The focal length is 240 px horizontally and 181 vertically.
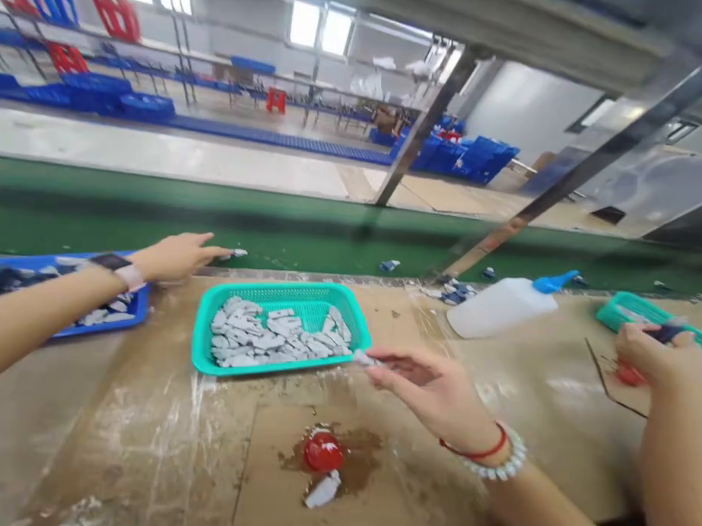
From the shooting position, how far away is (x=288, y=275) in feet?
1.430

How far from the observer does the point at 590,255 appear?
1.334 m

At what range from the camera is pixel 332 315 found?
37.8cm

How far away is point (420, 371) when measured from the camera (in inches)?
9.44

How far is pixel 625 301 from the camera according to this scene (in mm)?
670

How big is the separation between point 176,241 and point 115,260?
97 millimetres

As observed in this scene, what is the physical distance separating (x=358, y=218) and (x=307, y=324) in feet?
1.747

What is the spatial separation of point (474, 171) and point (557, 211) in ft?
10.735

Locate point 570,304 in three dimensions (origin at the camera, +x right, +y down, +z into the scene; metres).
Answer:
(0.524, 0.137, 0.651)

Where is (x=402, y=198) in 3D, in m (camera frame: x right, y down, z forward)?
(0.179, -0.308, 0.929)

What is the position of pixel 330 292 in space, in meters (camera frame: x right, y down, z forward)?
(-0.035, 0.064, 0.394)

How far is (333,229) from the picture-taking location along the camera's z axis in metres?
0.749

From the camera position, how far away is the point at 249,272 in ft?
1.360

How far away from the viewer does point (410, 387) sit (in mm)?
209

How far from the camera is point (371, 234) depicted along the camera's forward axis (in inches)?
30.92
